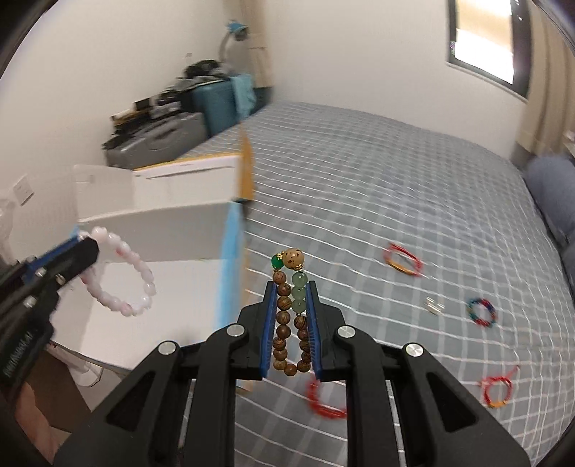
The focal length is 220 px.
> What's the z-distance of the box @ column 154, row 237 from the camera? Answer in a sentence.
Measured from the camera, the box @ column 154, row 237 is 13.2 inches away.
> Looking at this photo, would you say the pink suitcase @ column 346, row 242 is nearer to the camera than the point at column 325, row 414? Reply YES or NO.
This image doesn't seem to have a pink suitcase in it.
